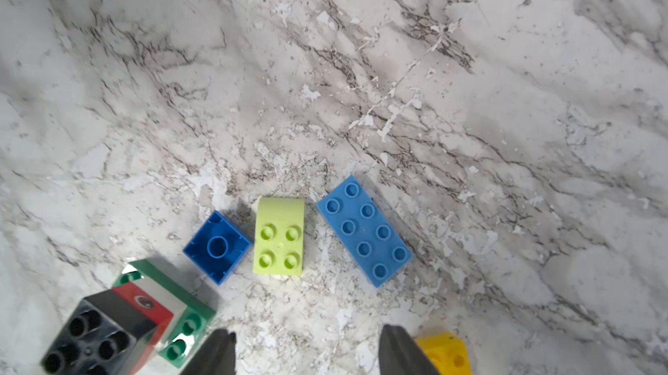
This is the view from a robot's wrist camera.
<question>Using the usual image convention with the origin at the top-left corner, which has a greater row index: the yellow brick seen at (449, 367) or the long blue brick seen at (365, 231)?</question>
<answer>the yellow brick</answer>
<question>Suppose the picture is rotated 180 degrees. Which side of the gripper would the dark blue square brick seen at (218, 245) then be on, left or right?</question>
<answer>right</answer>
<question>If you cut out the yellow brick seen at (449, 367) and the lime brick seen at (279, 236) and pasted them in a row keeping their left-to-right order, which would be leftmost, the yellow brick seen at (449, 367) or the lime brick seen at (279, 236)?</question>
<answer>the lime brick</answer>
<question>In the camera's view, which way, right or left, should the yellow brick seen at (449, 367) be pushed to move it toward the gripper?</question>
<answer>left</answer>
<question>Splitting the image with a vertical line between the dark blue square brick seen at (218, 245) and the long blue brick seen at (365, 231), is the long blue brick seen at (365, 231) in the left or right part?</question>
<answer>right</answer>
